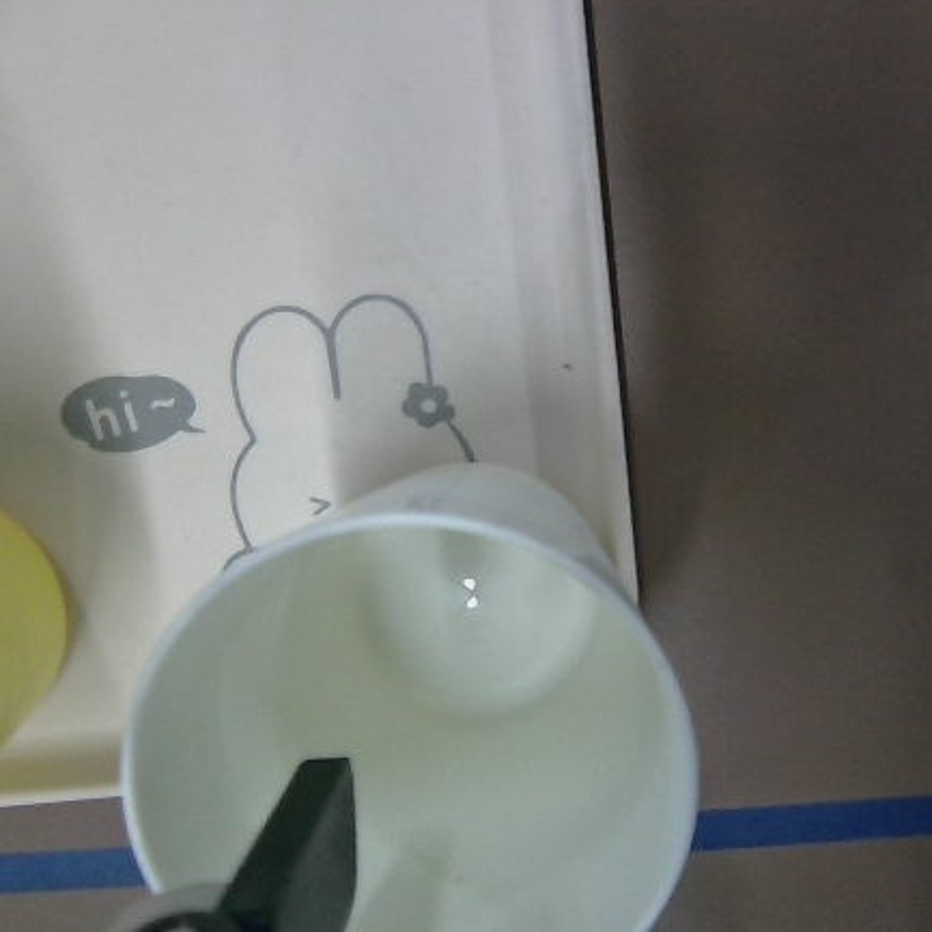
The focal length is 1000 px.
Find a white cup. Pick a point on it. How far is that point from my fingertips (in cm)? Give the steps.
Where the fingertips would meet: pixel (668, 777), depth ≈ 16.0 cm
White cup: pixel (444, 636), depth ≈ 21.9 cm
Forward = object depth - fingertip depth = 21.9 - 16.0 = 5.9 cm
Right of the fingertips ≈ -4.5 cm
Down from the fingertips ≈ -1.0 cm
Distance = √(forward² + right² + down²) = √(5.9² + (-4.5)² + (-1.0)²) = 7.5 cm
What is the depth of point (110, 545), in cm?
21.4
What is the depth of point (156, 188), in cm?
20.3
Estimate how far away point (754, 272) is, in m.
0.208
